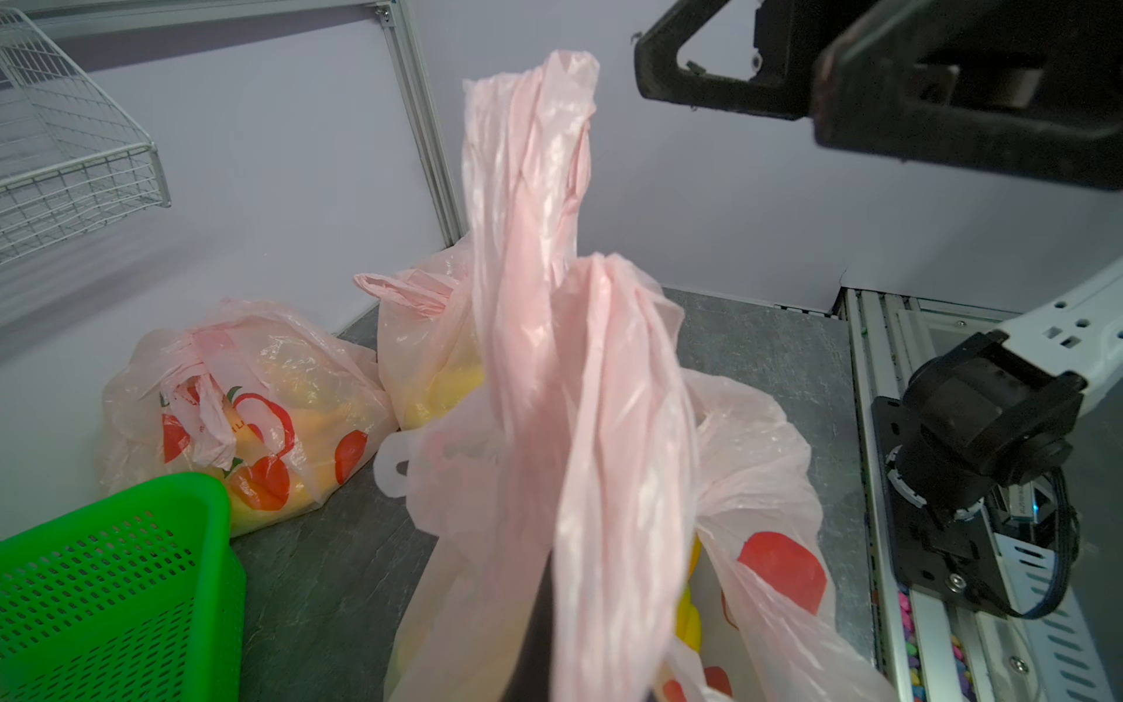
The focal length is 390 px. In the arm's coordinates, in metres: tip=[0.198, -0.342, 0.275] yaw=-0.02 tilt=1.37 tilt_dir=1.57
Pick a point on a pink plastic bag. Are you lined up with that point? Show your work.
Pink plastic bag: pixel (251, 401)
Where the gripper would land if lowered vertically: below the picture
Offset right in the picture ≈ -0.303 m
Offset up in the picture ≈ 0.211 m
Picture right, in the arm's axes = (cos(yaw), sin(yaw)) = (cos(-0.02), sin(-0.02)) = (1.000, -0.020)
Picture up, in the arm's axes = (-sin(yaw), cos(yaw)) = (0.020, 1.000)
Move = offset right × picture right + offset up × picture up = -0.303 × (1.000, -0.020) + 0.211 × (0.020, 1.000) = (-0.299, 0.217) m
Target = tip + move = (0.198, -0.342) + (-0.299, 0.217) = (-0.101, -0.125) m
Distance to move = √((-0.299)² + 0.217²) = 0.369 m
Lined up (within 0.02 m)? 0.369 ≥ 0.02, so no
